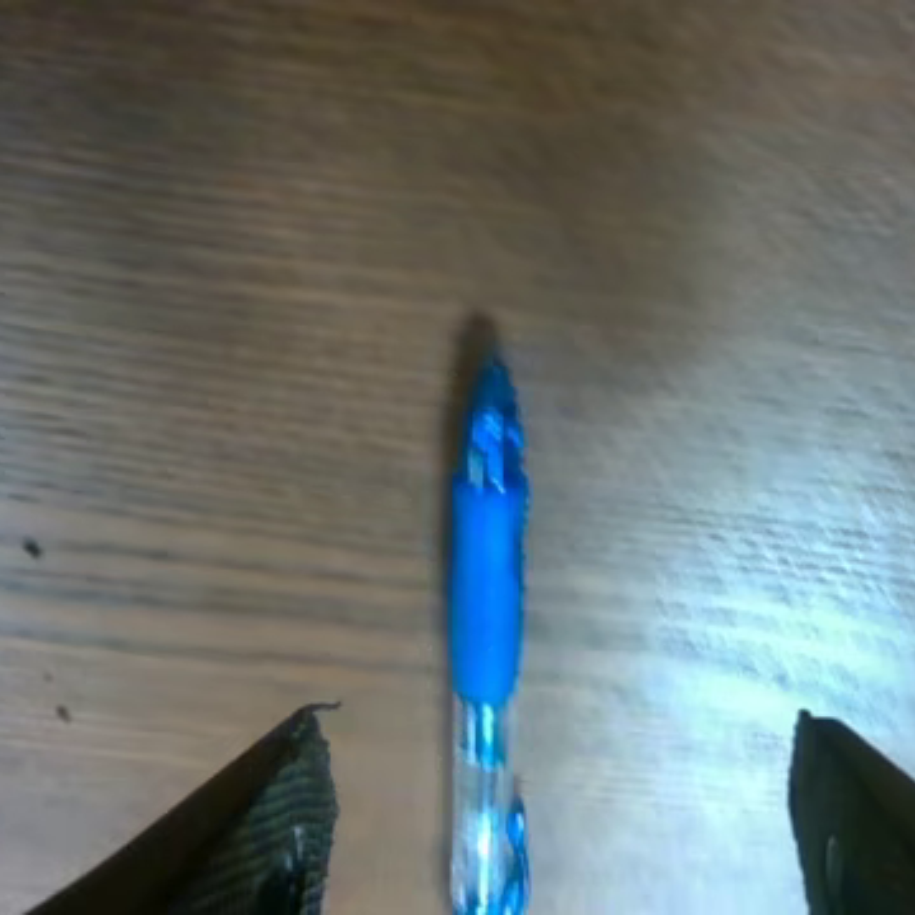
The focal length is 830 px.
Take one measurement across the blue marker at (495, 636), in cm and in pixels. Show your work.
Real span ≈ 1.1 cm
Endpoints: (451, 636), (519, 636)
Span in pixels = 519 - 451 = 68 px
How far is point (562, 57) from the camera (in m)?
0.103
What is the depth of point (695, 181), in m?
0.110
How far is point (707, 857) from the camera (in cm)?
17.3
